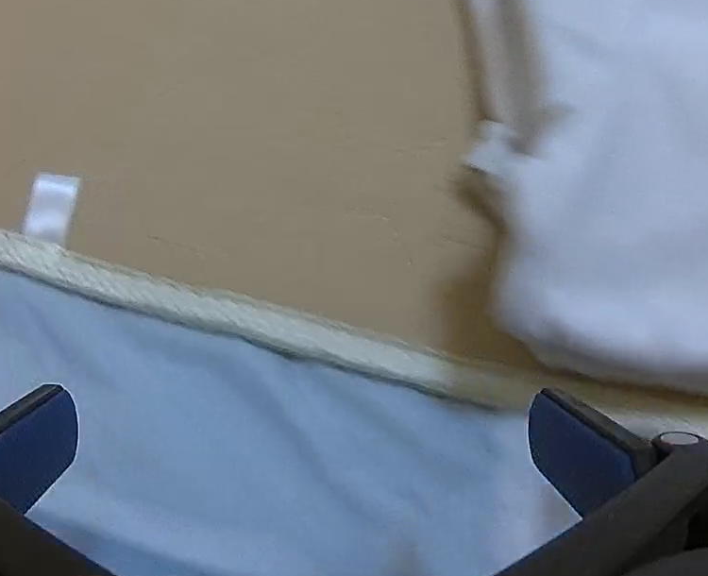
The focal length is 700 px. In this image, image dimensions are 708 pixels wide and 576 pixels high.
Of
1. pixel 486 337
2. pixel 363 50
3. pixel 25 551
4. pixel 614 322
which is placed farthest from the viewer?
pixel 363 50

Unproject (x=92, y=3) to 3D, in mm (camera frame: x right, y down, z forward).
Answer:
(-135, -146, 327)

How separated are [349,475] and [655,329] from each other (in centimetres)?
11.6

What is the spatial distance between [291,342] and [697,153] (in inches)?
6.49

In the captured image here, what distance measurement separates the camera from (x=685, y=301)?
223 millimetres

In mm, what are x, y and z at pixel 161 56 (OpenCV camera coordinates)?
(-90, -109, 313)

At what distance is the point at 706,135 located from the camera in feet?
0.767

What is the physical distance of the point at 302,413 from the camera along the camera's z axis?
0.254m

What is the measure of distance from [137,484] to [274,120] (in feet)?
0.528

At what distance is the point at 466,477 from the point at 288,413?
68 millimetres

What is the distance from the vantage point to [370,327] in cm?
26.4

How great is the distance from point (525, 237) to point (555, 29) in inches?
3.23

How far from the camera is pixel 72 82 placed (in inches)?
12.11

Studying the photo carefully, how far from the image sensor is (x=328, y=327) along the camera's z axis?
264 mm

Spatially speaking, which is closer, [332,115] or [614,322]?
[614,322]

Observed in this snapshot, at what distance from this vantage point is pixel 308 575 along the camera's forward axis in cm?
23.2

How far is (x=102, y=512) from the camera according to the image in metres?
0.238

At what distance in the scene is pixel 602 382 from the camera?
0.253 m

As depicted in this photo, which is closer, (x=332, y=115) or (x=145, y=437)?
(x=145, y=437)

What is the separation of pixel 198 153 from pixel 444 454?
0.159 metres

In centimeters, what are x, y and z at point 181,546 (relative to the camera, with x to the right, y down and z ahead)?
(-5.9, 9.2, 23.4)

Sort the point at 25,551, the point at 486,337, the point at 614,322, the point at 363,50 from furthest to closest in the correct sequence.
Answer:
the point at 363,50 > the point at 486,337 > the point at 614,322 > the point at 25,551
